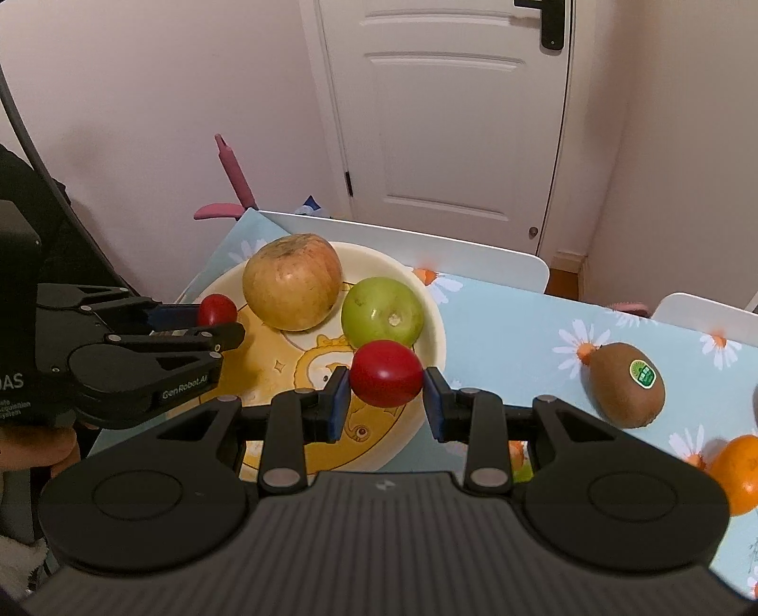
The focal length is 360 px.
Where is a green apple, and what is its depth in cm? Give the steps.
Position in the image: (380, 309)
Edge pixels: (341, 314), (423, 310)
Span in pixels = √((423 - 341)² + (314 - 310)²) = 82 px
Physical span ≈ 5.2 cm
Depth = focal length · physical span / span in pixels = 360 · 5.2 / 82 = 22.8 cm
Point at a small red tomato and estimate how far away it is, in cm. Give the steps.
Position in the image: (385, 371)
Edge pixels: (386, 339), (386, 407)
Span in pixels = 407 - 339 = 68 px
Physical span ≈ 2.7 cm
Depth = focal length · physical span / span in pixels = 360 · 2.7 / 68 = 14.3 cm
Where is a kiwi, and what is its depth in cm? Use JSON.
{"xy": [627, 385], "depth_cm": 17.5}
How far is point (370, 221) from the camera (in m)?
1.49
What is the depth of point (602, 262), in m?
0.95
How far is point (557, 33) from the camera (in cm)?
67.5
